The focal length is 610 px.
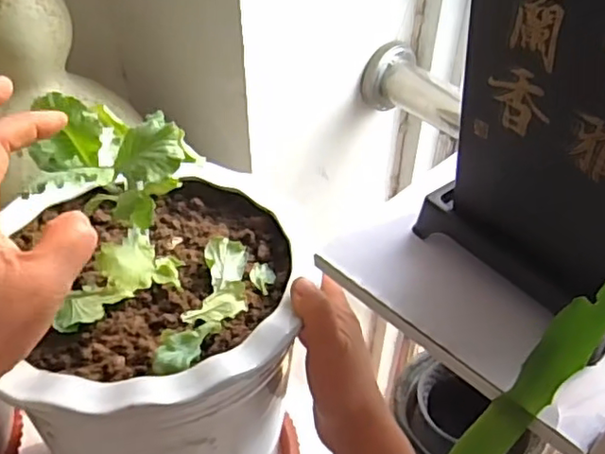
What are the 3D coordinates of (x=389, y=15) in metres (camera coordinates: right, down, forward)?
(0.098, -0.232, 0.662)

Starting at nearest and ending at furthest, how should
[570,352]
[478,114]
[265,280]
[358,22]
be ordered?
[570,352]
[478,114]
[265,280]
[358,22]

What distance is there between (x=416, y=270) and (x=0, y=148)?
0.229 m

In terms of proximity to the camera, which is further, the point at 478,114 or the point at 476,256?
the point at 476,256

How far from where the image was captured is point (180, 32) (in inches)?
25.04

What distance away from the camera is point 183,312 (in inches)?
16.65

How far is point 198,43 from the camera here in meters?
0.617

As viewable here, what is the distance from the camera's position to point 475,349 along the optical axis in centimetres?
32.3

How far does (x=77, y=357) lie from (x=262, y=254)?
145 mm

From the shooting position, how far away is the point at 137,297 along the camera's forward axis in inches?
17.19

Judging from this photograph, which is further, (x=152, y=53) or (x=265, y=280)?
(x=152, y=53)

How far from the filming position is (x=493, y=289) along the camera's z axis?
34.6 cm

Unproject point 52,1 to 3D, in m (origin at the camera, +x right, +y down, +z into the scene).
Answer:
(-0.203, -0.186, 0.529)

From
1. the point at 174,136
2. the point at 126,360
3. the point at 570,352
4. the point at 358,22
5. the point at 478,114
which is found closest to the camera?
the point at 570,352

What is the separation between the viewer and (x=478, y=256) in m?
0.363

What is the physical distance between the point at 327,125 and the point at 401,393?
0.312 m

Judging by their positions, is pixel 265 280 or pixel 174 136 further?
pixel 265 280

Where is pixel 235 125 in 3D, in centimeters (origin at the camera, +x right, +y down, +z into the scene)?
(-6.4, -10.2, 62.1)

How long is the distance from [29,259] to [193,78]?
1.329 ft

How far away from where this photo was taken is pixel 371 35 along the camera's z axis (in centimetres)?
67.3

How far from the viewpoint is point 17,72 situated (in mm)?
538

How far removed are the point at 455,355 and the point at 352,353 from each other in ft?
0.306

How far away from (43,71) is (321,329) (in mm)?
340
